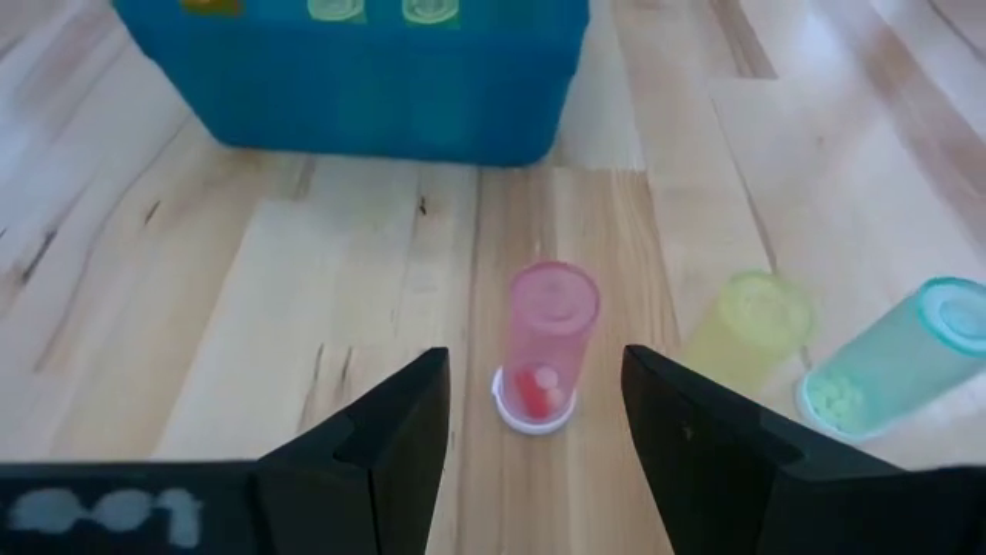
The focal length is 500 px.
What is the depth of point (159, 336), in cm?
18.2
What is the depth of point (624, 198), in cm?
22.7
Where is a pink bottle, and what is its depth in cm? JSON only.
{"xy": [543, 358], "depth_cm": 13.1}
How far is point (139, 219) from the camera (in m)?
0.21
